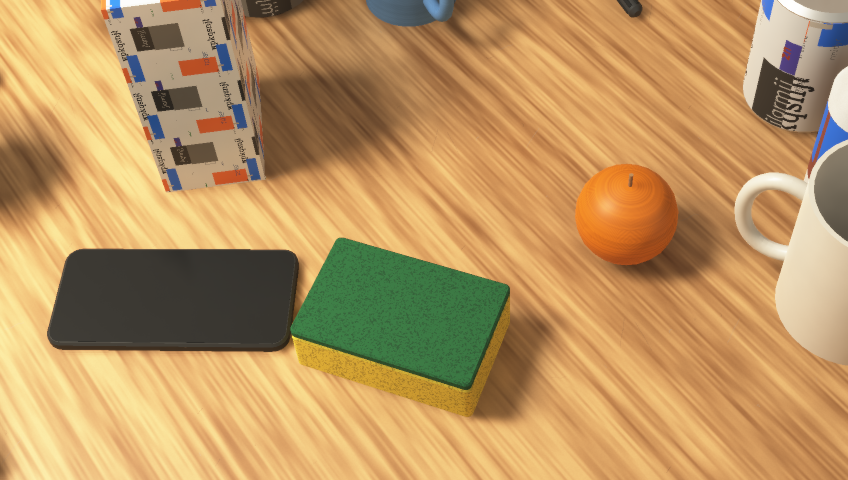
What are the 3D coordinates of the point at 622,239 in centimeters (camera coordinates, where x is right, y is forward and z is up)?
(11.9, 75.8, 0.0)

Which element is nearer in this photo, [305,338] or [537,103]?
[305,338]

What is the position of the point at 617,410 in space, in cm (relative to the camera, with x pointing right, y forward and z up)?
(11.3, 73.8, -10.0)

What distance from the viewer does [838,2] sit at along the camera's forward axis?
2.524 ft

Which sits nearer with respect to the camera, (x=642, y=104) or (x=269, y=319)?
(x=269, y=319)

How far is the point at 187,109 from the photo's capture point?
2.589 feet

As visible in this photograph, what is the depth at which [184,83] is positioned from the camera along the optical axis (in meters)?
0.770

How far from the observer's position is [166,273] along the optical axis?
803mm

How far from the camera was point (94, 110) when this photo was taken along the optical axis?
0.900 m

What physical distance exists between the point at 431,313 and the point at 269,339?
0.346ft

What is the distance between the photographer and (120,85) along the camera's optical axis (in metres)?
0.913

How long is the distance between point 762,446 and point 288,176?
354mm

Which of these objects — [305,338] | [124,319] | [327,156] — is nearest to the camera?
[305,338]

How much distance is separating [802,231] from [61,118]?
1.688 feet

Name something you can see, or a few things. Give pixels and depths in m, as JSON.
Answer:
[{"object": "sponge", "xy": [402, 325], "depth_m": 0.734}]

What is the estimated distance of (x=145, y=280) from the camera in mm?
801

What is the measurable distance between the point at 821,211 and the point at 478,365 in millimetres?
229

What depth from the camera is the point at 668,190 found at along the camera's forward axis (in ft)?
2.524
